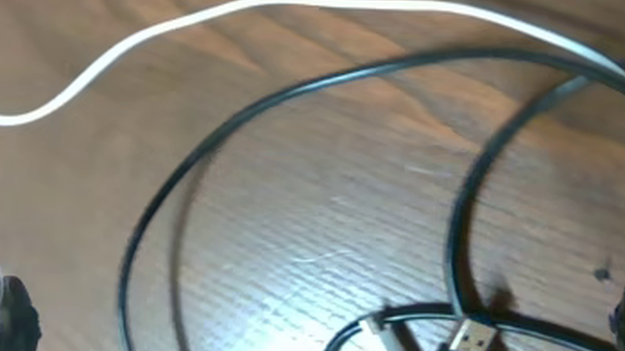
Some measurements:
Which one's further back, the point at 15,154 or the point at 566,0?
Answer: the point at 15,154
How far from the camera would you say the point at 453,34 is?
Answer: 8.5 inches
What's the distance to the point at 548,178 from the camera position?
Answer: 7.9 inches
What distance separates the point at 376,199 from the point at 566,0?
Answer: 3.9 inches
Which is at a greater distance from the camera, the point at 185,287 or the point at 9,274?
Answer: the point at 9,274
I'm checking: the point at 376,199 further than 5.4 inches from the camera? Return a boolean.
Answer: true
